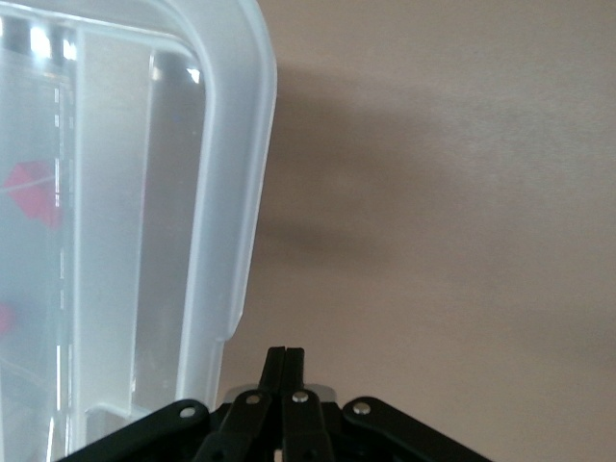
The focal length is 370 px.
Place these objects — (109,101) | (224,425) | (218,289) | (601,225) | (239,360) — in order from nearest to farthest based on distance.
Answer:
(224,425) → (218,289) → (601,225) → (109,101) → (239,360)

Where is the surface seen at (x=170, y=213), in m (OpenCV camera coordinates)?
(-0.104, -0.014, 0.277)

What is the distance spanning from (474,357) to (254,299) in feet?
0.585

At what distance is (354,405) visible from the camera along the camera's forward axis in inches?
4.37

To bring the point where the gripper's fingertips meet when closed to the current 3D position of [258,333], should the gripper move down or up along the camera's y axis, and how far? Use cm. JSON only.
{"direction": "down", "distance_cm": 2.8}

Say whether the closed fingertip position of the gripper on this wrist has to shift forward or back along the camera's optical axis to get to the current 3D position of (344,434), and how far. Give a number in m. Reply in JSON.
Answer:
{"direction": "back", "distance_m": 0.056}

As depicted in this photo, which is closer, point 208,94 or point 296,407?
point 296,407

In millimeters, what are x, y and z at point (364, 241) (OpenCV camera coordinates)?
(40, 6, 279)

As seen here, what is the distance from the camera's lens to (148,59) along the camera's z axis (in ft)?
0.809

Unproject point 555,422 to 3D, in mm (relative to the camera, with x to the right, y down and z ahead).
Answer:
(183, 141, 275)

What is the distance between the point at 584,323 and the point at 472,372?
0.084m

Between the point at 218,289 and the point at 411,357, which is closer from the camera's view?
the point at 218,289

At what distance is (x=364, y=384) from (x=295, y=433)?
23.1 cm

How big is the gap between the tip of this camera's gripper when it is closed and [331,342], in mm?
148

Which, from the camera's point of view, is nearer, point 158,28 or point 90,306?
point 158,28

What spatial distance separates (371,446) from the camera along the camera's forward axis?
0.335ft

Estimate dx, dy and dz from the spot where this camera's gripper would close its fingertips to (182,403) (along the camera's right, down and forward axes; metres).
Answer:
(-0.028, -0.008, -0.053)

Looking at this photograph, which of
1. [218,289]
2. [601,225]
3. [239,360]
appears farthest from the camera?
[239,360]

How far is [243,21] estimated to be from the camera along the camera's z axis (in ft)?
0.508

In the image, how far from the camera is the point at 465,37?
0.230m

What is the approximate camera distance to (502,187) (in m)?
0.246

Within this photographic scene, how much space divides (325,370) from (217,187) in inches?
8.32

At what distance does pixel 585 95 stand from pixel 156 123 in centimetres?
27.6

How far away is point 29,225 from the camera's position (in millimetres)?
292

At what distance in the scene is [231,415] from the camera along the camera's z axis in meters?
0.109

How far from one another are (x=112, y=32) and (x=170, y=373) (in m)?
0.255

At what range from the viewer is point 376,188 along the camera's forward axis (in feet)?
0.876
